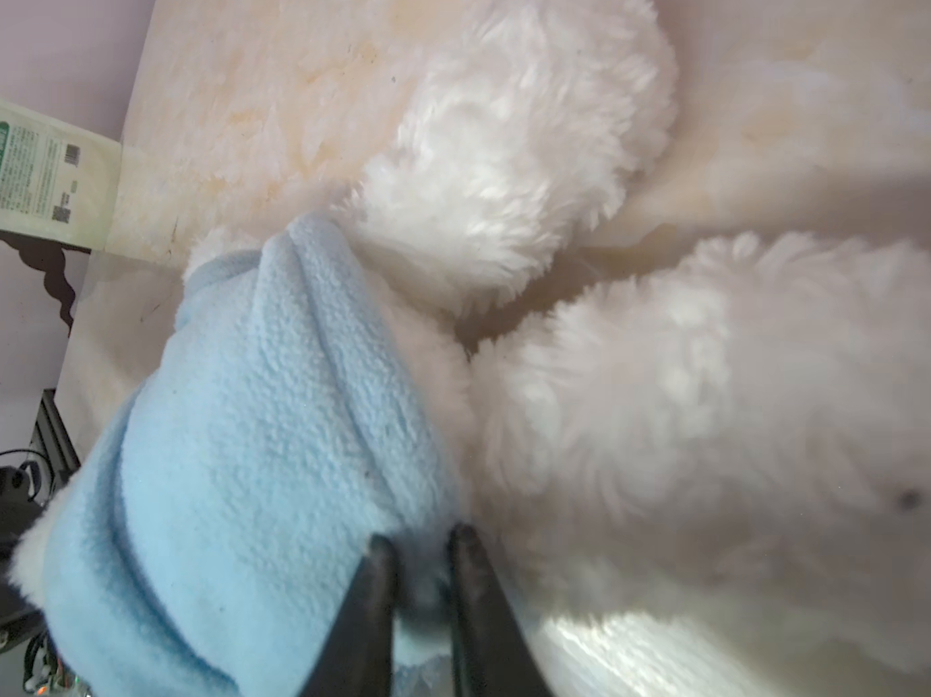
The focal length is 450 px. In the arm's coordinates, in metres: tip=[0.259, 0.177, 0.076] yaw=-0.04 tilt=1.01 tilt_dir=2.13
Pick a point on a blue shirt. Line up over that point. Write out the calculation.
Blue shirt: at (247, 469)
Where the gripper would land: (555, 515)
Error right in the image ≈ -0.022 m
Error up in the image ≈ 0.016 m
Image right, in the arm's axes = (cos(yaw), sin(yaw)) = (cos(-0.04), sin(-0.04)) = (0.999, -0.040)
Image up, in the arm's axes = (-sin(yaw), cos(yaw)) = (0.040, 0.999)
Move = error right · image right + error up · image up = -0.022 · (0.999, -0.040) + 0.016 · (0.040, 0.999) = (-0.021, 0.017) m
Goal = tip + move = (0.259, 0.177) + (-0.021, 0.017) = (0.238, 0.194) m
Distance to move = √((-0.021)² + 0.017²) = 0.027 m
Lined up already (within 0.02 m)? 0.027 ≥ 0.02, so no
